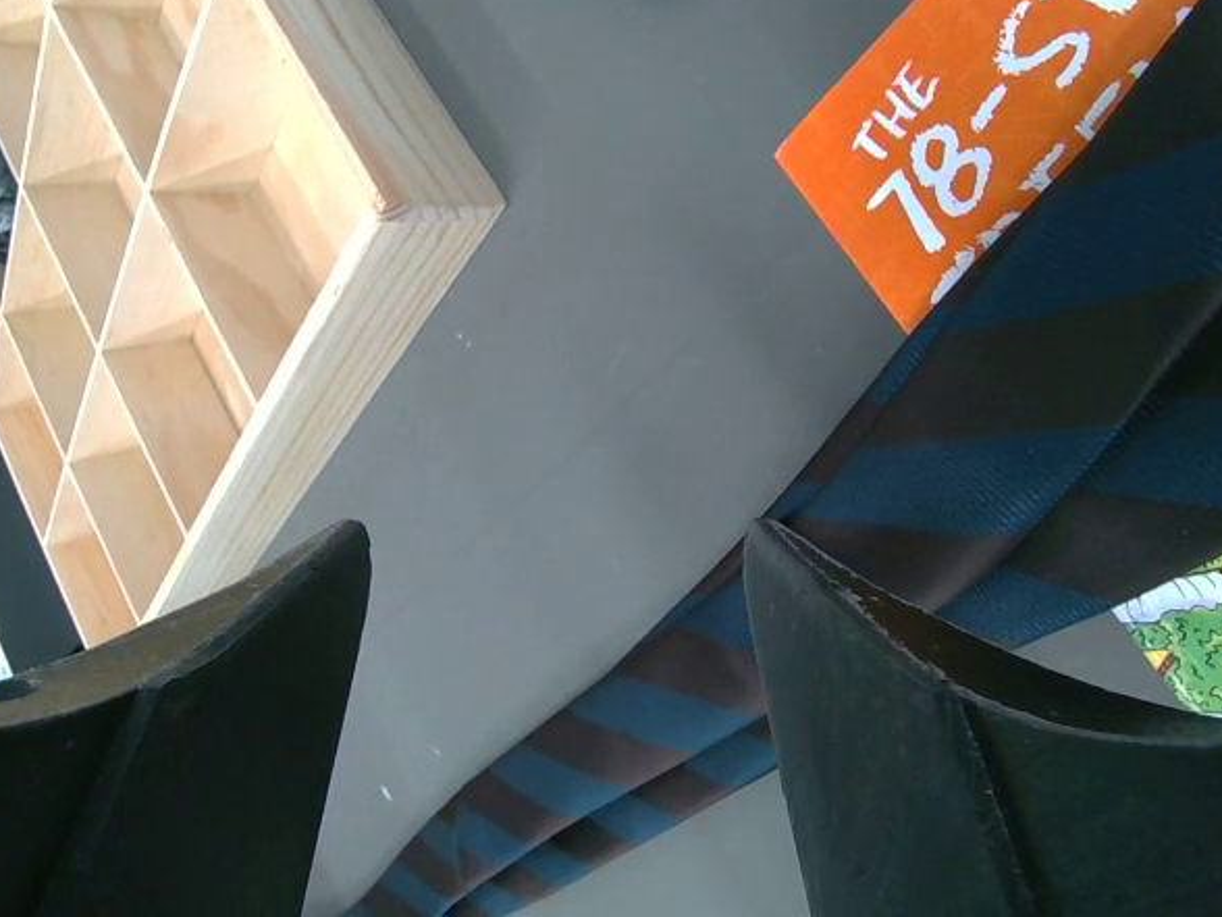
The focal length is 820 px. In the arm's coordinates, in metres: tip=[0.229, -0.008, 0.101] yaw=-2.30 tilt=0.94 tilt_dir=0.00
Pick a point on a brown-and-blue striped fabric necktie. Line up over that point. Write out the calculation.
Brown-and-blue striped fabric necktie: pixel (1035, 464)
Spot straight below the gripper: (792, 445)
Gap right in the image: about 0.064 m
Gap up in the image: about 0.013 m (measured parallel to the ground, though from here the point appears below the landing spot)
Image right, in the arm's axes = (cos(yaw), sin(yaw)) = (cos(-2.30), sin(-2.30)) = (-0.666, -0.746)
Image up, in the arm's axes = (-sin(yaw), cos(yaw)) = (0.746, -0.666)
Move = gap right * image right + gap up * image up = 0.064 * (-0.666, -0.746) + 0.013 * (0.746, -0.666) = (-0.033, -0.056) m
Target = tip + move = (0.229, -0.008) + (-0.033, -0.056) = (0.196, -0.064) m
Length of the move = sqrt((-0.033)^2 + (-0.056)^2) = 0.065 m
Lined up before the move (within 0.02 m)? 0.065 >= 0.02, so no
